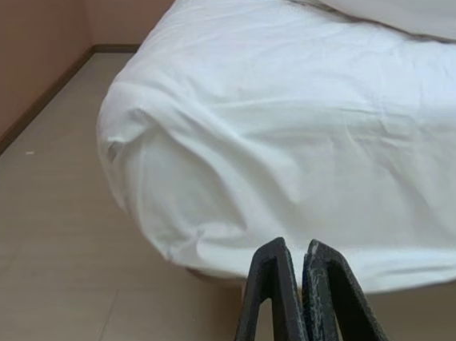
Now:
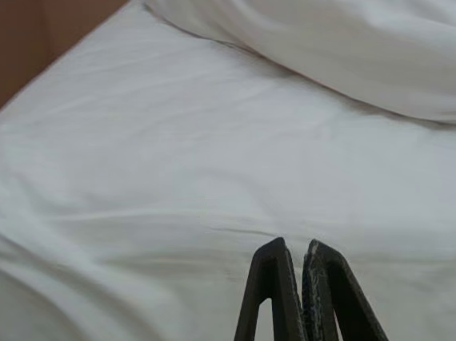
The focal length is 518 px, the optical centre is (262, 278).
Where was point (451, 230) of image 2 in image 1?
out of view
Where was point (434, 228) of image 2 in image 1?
out of view
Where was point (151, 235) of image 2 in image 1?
[284, 115]
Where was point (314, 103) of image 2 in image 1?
[382, 36]
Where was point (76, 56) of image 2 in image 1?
[183, 12]
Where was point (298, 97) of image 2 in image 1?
[369, 33]
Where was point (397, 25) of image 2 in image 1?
out of view
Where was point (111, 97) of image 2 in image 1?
[231, 34]
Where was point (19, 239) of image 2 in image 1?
[193, 118]
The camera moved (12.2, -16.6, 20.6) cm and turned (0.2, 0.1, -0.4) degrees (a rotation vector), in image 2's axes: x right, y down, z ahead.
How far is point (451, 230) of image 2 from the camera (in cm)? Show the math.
Match in image 1: out of view, so can't triangulate
Depth by eye ≈ 42.7 cm
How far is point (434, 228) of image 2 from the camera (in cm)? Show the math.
Match in image 1: out of view, so can't triangulate
Depth by eye ≈ 42.7 cm
